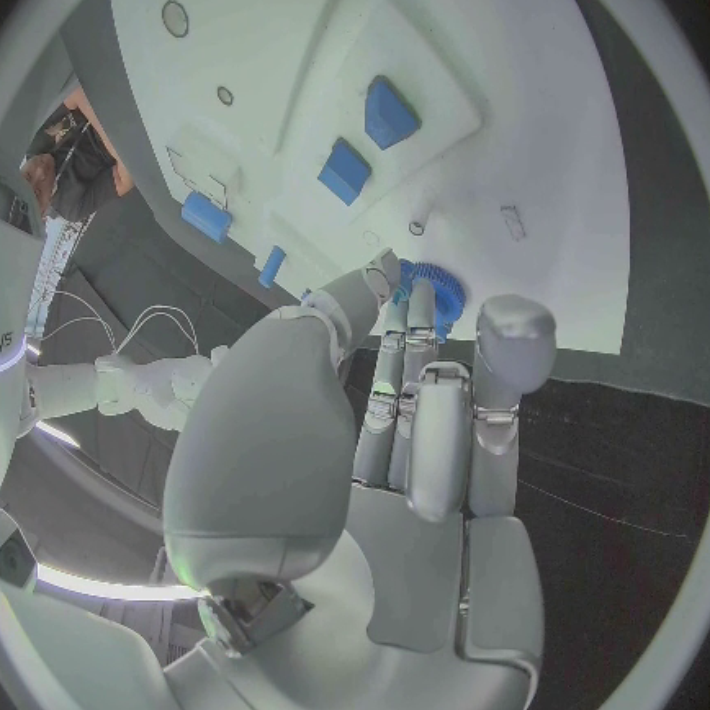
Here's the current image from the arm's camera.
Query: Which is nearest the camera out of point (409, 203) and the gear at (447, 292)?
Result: point (409, 203)
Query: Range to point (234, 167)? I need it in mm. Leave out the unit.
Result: 149
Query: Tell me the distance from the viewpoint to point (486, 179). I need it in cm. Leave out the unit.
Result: 8.4
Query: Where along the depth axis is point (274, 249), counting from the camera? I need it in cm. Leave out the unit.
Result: 22.4
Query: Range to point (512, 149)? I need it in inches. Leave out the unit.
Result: 2.6
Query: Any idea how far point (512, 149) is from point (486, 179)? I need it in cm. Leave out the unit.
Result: 1.9
